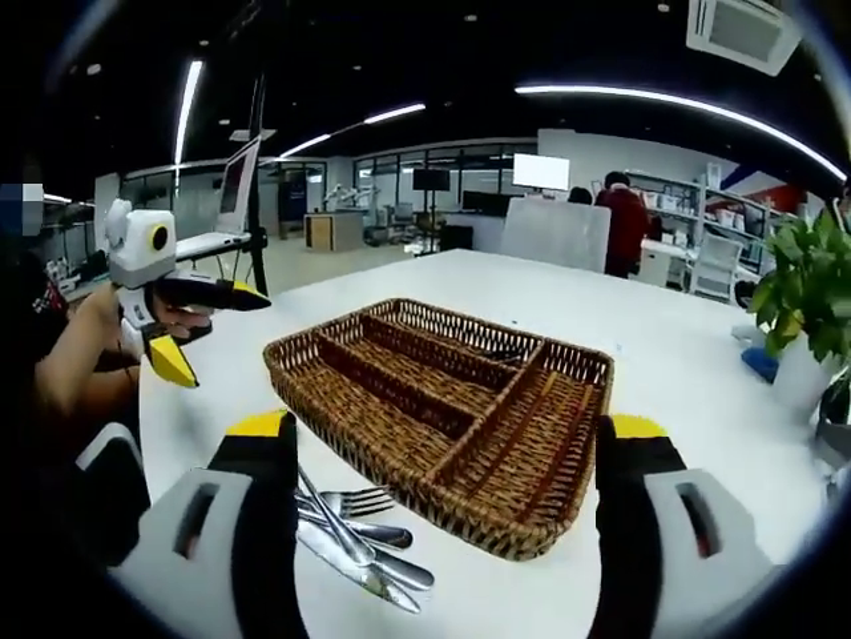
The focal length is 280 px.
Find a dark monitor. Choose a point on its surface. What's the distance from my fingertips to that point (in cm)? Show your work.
Where the fingertips would meet: at (462, 415), depth ≈ 12.8 cm
Dark monitor: at (427, 179), depth ≈ 359.8 cm
Forward = object depth − fingertip depth = 359.8 − 12.8 = 347.0 cm
Right of the fingertips ≈ -17.4 cm
Down from the fingertips ≈ -169.8 cm
Total distance = √(forward² + right² + down²) = √(347.0² + (-17.4)² + (-169.8)²) = 386.7 cm
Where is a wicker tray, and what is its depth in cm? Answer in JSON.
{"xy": [476, 439], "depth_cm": 21.3}
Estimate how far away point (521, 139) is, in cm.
453.7
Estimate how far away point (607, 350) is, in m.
0.429
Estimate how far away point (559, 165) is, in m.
2.721
